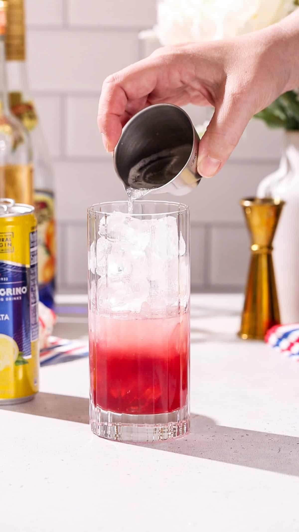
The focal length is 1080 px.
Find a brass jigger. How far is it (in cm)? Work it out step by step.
Pixel: (260, 268)
Opposite edges: (258, 339), (263, 199)
Span in pixels = sqrt((263 - 258)**2 + (339 - 199)**2) = 140 px
Real span ~ 11.2 cm
Depth = focal length * real span / span in pixels = 1080 * 11.2 / 140 = 86.4 cm
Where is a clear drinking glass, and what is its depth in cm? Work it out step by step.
Pixel: (139, 319)
Opposite edges: (139, 202), (139, 441)
Span in pixels = 441 - 202 = 239 px
Real span ~ 14.1 cm
Depth = focal length * real span / span in pixels = 1080 * 14.1 / 239 = 63.7 cm
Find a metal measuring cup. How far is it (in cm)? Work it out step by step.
Pixel: (159, 151)
Opposite edges: (151, 105), (165, 191)
Span in pixels = sqrt((165 - 151)**2 + (191 - 105)**2) = 87 px
Real span ~ 5.5 cm
Depth = focal length * real span / span in pixels = 1080 * 5.5 / 87 = 68.3 cm
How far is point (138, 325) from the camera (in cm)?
63.1
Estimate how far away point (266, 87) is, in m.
0.680
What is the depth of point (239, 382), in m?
0.747
